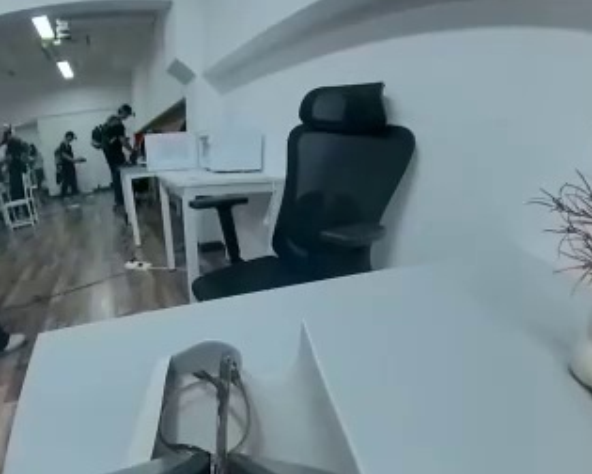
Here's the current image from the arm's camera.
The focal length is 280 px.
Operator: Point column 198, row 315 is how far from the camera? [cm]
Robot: 25.3 cm
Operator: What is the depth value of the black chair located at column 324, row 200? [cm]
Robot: 113.0 cm
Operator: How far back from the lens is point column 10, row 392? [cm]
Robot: 72.5 cm
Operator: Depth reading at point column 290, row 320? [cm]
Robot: 26.5 cm
